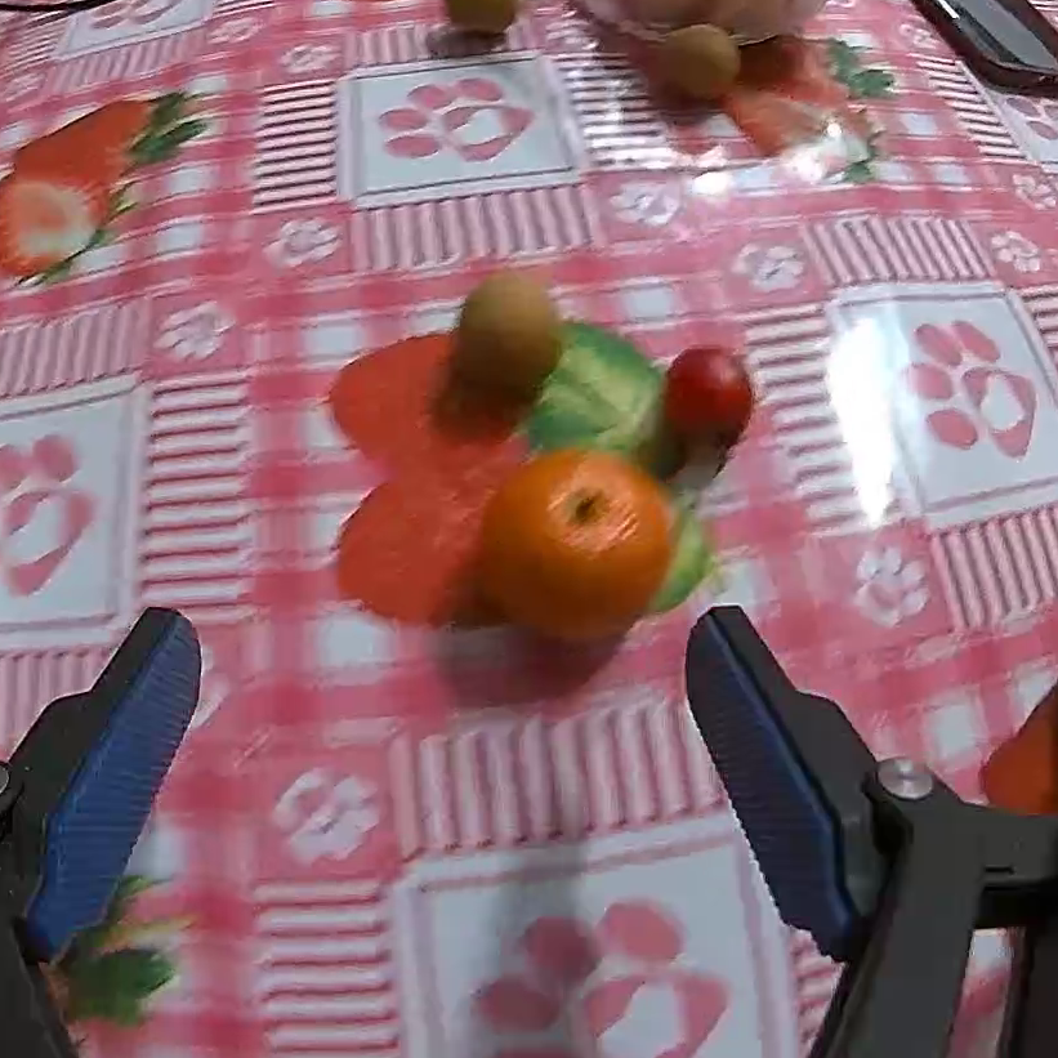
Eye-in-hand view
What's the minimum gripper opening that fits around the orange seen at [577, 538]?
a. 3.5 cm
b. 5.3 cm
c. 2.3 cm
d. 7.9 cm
a
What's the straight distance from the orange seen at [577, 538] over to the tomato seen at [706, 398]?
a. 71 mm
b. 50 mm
b
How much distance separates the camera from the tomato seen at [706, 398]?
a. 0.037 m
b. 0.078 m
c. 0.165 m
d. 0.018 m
c
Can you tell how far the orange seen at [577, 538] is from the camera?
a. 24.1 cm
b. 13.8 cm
b
